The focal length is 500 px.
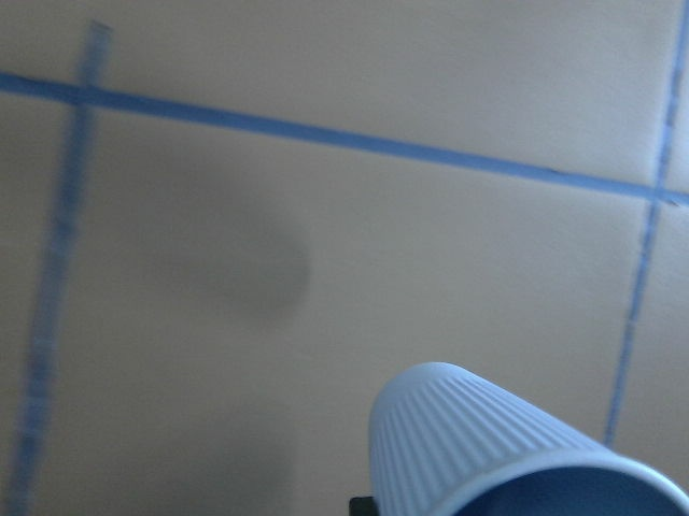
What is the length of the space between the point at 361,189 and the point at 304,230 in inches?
1.71

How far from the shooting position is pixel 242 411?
29.6 cm

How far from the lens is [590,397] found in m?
0.379

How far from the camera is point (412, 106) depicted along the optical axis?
1.016 ft

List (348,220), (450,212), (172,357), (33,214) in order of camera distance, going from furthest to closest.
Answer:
(450,212) > (348,220) > (172,357) > (33,214)

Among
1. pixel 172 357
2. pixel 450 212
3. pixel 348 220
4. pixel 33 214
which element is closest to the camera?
pixel 33 214

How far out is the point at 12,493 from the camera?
0.261m

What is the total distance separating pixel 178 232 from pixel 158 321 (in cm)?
5.0

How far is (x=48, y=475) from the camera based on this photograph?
26.5cm

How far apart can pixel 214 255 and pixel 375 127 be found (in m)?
0.122

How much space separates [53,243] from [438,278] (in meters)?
0.223

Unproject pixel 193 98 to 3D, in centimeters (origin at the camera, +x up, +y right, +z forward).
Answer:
(8.8, -8.2, 27.0)

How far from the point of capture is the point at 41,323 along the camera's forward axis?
0.843 ft

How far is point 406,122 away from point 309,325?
138mm

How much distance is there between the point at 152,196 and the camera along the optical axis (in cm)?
26.8

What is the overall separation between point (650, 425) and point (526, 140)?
256 mm

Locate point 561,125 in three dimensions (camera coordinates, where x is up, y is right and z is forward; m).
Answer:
(0.094, 0.149, 0.345)

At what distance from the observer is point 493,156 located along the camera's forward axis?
33.1 centimetres

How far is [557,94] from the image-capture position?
34.2cm

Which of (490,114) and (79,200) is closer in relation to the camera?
(79,200)

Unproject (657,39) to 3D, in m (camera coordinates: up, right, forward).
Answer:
(0.163, 0.228, 0.364)

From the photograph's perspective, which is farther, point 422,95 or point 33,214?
point 422,95

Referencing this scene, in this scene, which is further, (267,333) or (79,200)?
(267,333)
